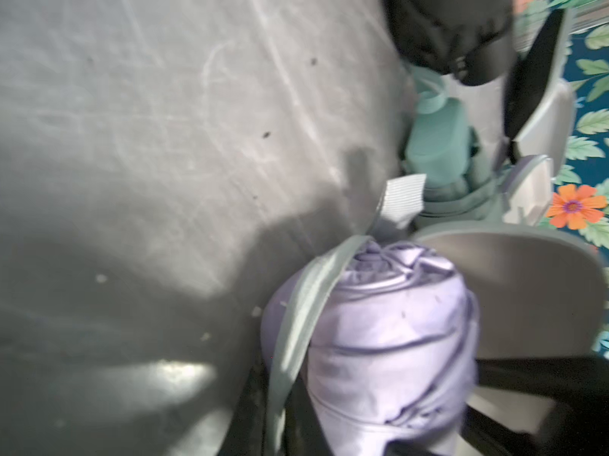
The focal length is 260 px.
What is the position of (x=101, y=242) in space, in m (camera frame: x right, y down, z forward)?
(-0.053, 0.004, 0.061)

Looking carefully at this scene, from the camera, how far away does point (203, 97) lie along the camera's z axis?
77 mm

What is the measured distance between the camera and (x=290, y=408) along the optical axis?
0.069 meters

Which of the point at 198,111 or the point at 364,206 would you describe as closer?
the point at 198,111

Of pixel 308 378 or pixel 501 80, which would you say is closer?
pixel 308 378

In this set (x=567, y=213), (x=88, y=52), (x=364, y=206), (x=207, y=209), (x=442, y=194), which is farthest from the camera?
(x=567, y=213)

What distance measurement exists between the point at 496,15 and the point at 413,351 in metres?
0.163

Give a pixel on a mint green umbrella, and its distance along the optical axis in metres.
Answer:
[437, 145], 0.158 metres

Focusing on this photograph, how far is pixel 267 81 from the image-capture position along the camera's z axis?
0.094 metres

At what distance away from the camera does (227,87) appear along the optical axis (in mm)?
83

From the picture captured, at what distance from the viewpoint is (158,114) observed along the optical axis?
0.225ft

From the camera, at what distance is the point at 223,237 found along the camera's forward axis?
8.6cm

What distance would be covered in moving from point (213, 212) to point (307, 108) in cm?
6.0

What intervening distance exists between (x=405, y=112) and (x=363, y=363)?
6.05 inches

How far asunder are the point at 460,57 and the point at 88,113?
17.5 centimetres

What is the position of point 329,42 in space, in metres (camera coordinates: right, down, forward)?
(0.010, -0.078, 0.117)

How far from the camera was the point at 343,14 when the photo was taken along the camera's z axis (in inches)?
4.84

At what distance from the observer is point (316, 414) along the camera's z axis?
0.216 feet
